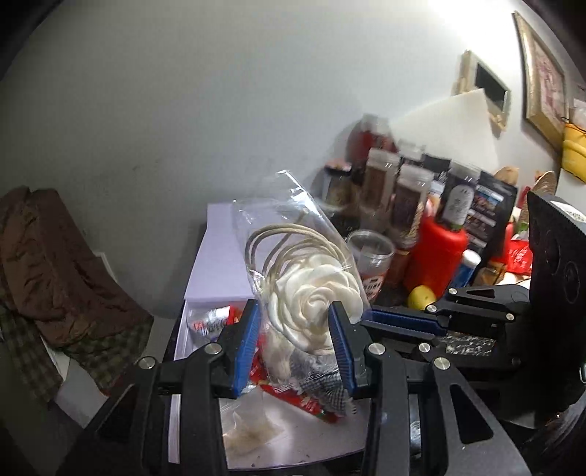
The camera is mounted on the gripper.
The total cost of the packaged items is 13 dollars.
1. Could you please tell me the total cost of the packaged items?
13 dollars
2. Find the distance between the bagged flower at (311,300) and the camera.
That's 11.7 centimeters.
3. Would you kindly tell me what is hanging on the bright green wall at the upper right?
Frames, but the wall isn't green; it's greyish-white.
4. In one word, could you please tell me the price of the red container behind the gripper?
Unknown
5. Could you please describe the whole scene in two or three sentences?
A black gripper with blue-lined fingers is at a clear plastic bag holding something white and rose-like with a pale cord, above an open pale box of packaged items. Behind it are several jars and bottles with a red container, next to a plain grey wall. Frames hang at the upper right, and dark brown fabric lies on the left.
